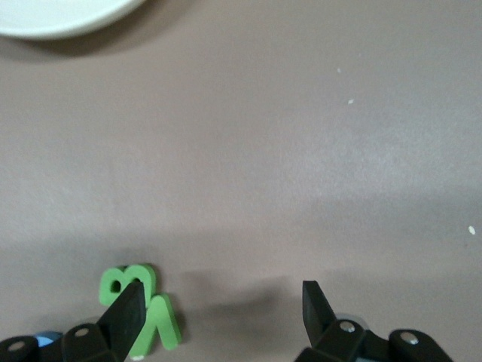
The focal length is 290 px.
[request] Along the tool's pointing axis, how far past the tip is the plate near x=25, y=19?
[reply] 41 mm
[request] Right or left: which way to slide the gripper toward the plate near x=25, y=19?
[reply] left
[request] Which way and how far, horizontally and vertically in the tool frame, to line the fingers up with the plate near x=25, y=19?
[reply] left by 127 mm; up by 160 mm
